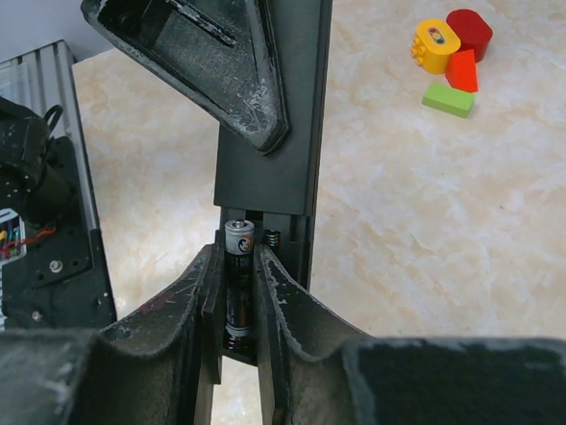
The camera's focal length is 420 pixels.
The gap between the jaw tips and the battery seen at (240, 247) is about 1.6 cm.
